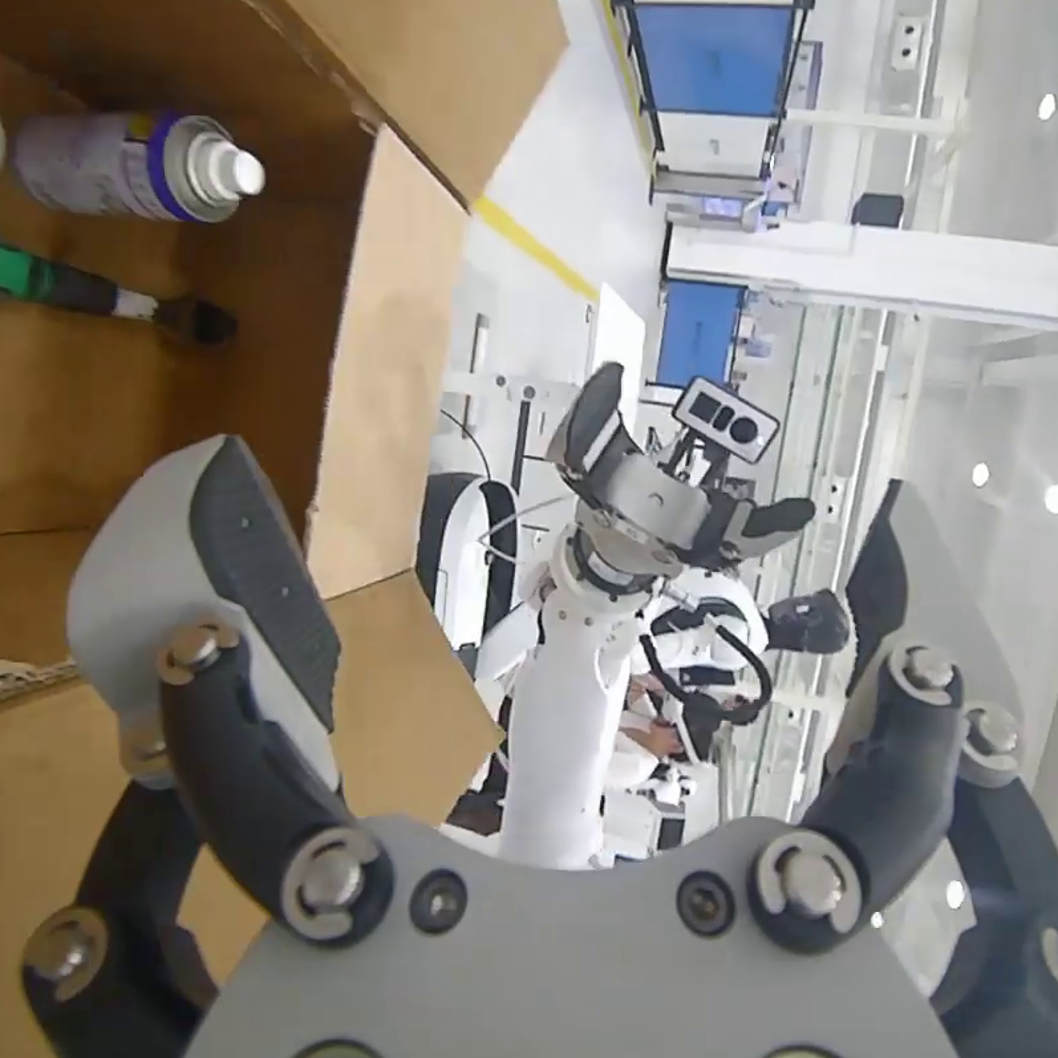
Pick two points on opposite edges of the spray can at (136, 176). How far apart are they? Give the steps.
Physical span ≈ 4.1 cm
Edge pixels: (133, 216), (141, 116)
Apparent span = √((141 − 133)² + (216 − 116)²) = 100 px
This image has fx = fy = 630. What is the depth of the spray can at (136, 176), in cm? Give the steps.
Distance = focal length × physical span / apparent span = 630 × 4.1 / 100 = 25.8 cm
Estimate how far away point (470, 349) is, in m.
2.537
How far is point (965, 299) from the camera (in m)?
5.233
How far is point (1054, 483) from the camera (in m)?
5.319
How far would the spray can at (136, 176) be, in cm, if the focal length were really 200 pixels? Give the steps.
Distance = focal length × physical span / apparent span = 200 × 4.1 / 100 = 8.2 cm
